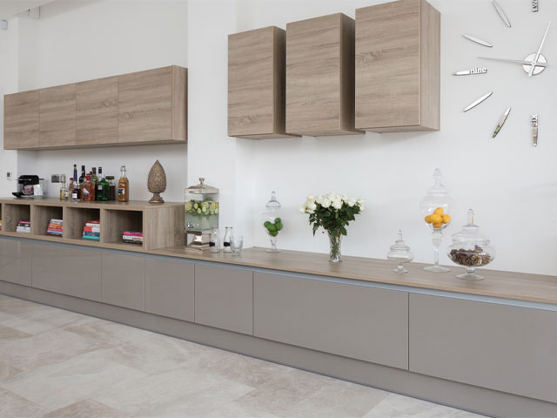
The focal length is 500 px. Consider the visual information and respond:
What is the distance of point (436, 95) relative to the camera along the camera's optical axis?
10.1 ft

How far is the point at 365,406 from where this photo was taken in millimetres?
2570

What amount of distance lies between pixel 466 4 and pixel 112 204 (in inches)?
118

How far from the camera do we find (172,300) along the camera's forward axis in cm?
364

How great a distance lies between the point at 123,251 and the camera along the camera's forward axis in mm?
3963

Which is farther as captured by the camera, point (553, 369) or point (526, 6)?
point (526, 6)

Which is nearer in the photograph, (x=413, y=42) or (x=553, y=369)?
(x=553, y=369)

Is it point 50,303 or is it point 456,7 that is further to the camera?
point 50,303

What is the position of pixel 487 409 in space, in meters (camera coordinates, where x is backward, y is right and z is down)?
(-2.45, 1.02, 0.98)

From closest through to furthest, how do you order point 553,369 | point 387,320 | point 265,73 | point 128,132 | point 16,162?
point 553,369
point 387,320
point 265,73
point 128,132
point 16,162

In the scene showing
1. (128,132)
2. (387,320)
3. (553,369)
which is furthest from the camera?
(128,132)

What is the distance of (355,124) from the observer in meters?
3.06

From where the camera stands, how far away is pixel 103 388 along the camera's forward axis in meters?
2.77

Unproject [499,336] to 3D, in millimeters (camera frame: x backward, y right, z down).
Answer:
(-2357, 1038, 600)

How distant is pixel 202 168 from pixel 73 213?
4.31 feet

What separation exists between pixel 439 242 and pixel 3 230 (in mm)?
4184

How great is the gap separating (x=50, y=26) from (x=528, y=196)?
16.8ft

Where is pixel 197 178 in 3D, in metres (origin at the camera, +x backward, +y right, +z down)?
(-4.02, -0.65, -0.24)

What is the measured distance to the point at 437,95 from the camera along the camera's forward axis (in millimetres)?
3084

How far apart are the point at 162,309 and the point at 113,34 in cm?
282

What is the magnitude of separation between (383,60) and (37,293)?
147 inches

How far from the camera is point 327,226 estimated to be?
323 cm

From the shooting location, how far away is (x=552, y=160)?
280 centimetres
